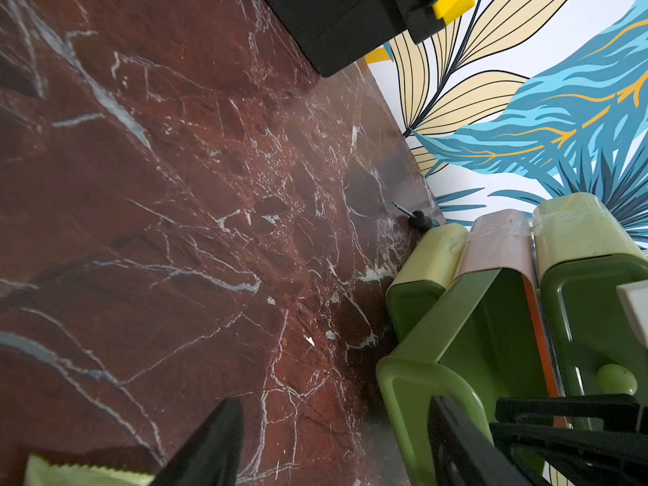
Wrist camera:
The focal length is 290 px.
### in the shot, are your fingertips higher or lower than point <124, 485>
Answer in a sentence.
In the shot, the fingertips appear higher than point <124, 485>.

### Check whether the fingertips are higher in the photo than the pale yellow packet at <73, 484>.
Yes.

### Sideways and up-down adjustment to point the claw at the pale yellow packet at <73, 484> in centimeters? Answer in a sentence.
Move the gripper 9.1 centimeters to the left and 2.7 centimeters down.

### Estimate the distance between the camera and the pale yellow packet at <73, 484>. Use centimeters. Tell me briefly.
About 10.1 centimeters from the camera.

